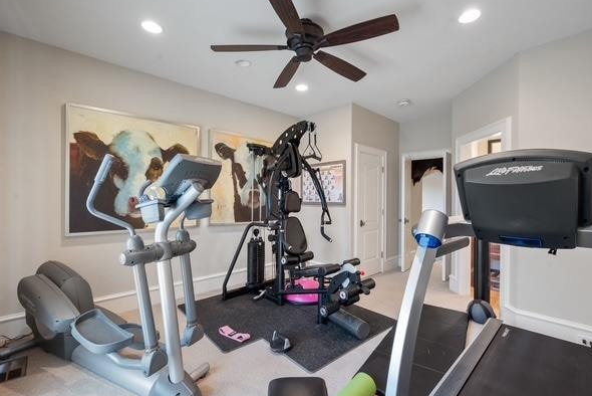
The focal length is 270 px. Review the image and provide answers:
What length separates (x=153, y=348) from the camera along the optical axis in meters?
1.66

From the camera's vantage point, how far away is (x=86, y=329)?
5.92 feet

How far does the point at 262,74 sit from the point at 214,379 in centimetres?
299

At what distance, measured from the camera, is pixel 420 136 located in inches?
185

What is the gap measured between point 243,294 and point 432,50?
3.45 meters

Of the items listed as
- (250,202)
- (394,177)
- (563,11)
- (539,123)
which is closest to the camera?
(563,11)

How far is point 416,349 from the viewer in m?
2.13

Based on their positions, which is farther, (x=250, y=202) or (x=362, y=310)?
(x=250, y=202)

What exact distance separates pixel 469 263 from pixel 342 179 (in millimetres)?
2078

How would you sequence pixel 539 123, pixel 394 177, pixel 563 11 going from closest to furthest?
pixel 563 11, pixel 539 123, pixel 394 177

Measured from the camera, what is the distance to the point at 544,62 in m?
2.46

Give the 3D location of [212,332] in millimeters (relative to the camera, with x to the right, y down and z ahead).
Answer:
(-780, 1258, 2574)

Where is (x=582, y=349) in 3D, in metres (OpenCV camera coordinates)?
(1.92, 1.01, 1.75)

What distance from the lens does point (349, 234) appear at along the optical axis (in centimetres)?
412

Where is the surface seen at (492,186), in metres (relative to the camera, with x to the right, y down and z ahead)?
(0.65, -0.04, 0.88)

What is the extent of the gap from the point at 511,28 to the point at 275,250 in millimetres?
3072

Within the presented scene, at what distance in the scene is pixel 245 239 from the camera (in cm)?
383

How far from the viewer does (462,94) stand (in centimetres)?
358

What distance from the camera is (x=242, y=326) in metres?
2.70

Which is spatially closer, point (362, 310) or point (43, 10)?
point (43, 10)

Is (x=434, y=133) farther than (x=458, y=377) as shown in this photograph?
Yes

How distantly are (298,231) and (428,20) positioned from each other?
2355 mm

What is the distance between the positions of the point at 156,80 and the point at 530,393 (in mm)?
4233
